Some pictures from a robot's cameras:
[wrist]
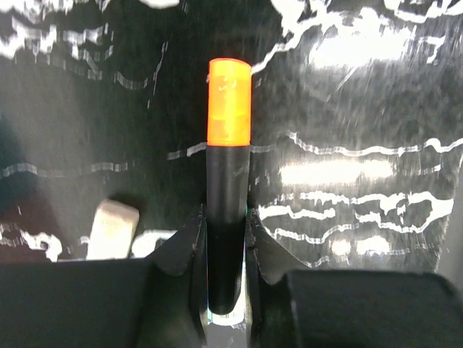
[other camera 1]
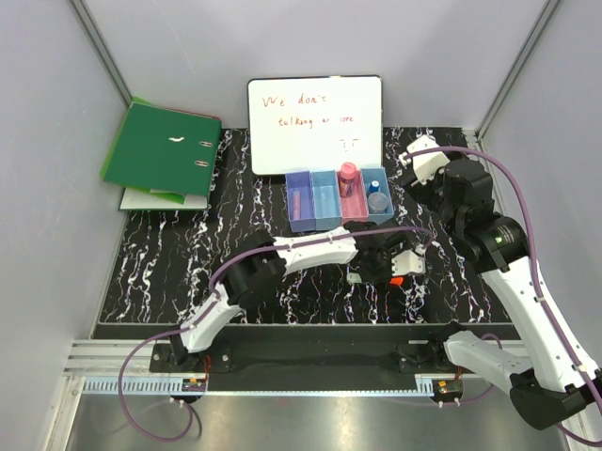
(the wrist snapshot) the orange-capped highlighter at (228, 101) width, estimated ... 2 cm.
